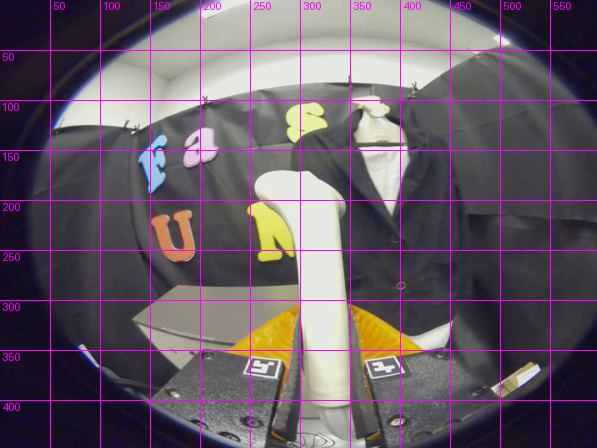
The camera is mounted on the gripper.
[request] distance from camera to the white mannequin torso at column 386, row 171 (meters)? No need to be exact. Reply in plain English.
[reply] Maybe 0.41 metres.
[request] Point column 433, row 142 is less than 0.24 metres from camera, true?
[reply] no
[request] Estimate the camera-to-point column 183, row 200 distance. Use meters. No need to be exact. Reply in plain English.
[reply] I'd say 0.91 metres.
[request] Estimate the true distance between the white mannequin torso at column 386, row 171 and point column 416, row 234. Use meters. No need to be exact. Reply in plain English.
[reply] I'd say 0.18 metres.
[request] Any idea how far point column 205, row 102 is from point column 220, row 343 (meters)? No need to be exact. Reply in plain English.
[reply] It's about 1.23 metres.
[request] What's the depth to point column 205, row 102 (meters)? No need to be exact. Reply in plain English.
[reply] It's roughly 0.82 metres from the lens.
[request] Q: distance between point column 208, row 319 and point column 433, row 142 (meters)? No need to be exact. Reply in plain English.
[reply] It comes to 0.83 metres.
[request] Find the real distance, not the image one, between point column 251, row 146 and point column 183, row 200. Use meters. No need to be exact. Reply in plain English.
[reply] The distance is about 0.46 metres.
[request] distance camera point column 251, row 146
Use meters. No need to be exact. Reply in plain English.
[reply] Its depth is about 0.88 metres.
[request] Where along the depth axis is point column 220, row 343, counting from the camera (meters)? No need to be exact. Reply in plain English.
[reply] The depth is 0.36 metres.
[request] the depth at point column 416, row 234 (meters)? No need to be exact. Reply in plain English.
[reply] Close to 0.39 metres.
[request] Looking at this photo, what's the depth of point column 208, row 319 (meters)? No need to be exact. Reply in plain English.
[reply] It's roughly 0.46 metres from the lens.
